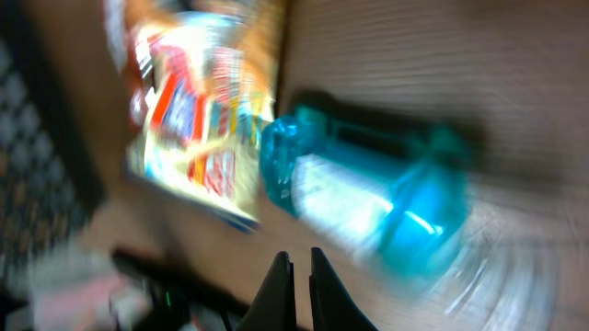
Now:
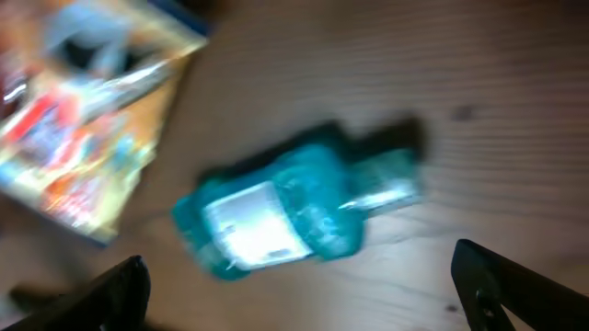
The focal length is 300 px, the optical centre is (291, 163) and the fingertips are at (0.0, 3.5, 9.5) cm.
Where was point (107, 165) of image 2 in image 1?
[235, 133]
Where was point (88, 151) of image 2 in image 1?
[216, 119]
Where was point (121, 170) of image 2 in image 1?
[248, 135]
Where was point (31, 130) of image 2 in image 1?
[168, 111]
